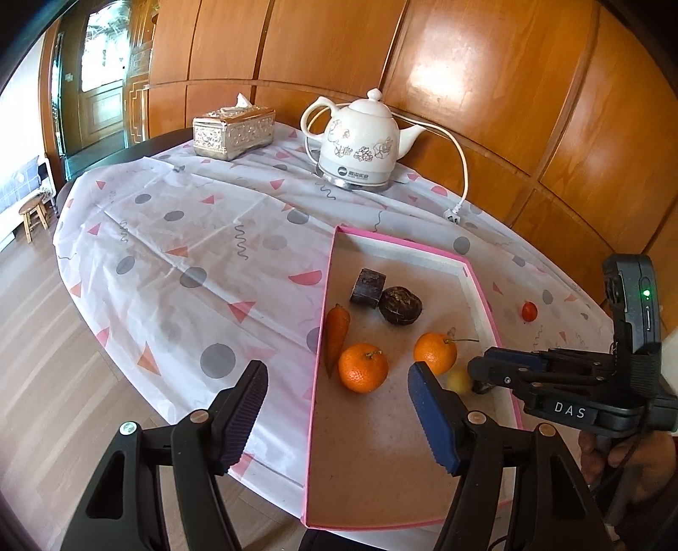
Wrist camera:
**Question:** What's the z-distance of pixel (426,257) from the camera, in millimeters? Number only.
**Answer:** 329

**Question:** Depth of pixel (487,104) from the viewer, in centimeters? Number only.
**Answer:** 36

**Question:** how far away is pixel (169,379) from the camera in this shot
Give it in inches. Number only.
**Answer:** 7

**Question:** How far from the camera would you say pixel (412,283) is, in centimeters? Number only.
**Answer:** 31

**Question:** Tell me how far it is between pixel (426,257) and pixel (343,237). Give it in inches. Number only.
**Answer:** 5

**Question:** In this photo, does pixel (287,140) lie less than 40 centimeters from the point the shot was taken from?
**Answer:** No.

